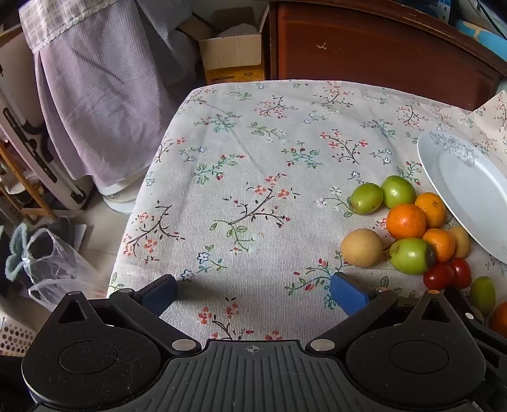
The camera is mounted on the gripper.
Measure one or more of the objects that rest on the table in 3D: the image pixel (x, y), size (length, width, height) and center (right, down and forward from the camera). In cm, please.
green jujube fruit: [412, 255]; [3.4, 2.0, 3.1]; [11.0, 3.8, 13.9] cm
green jujube fruit: [368, 197]; [2.7, 2.2, 2.0]; [9.2, -0.5, 18.0] cm

